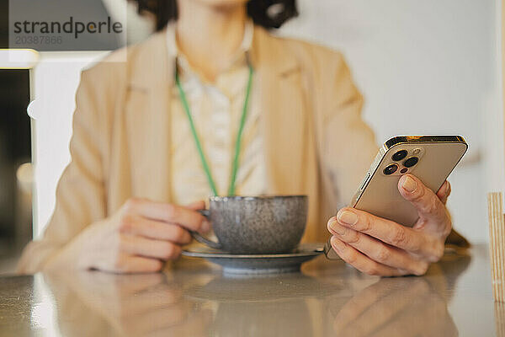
**Is the ceramic saucer nearer the camera than the green lanyard is? Reply YES or NO.**
YES

**Is pixel (420, 243) nearer the camera than the white collared shirt is? Reply YES or NO.**
YES

**Is the smartphone located at (399, 164) nearer the camera than the speckled ceramic cup located at (257, 223) is? Reply YES or NO.**
YES

**Is pixel (97, 253) nearer the camera than the beige blazer is? Reply YES or NO.**
YES

**Is pixel (209, 172) nearer the camera than pixel (393, 240) is? Reply YES or NO.**
NO

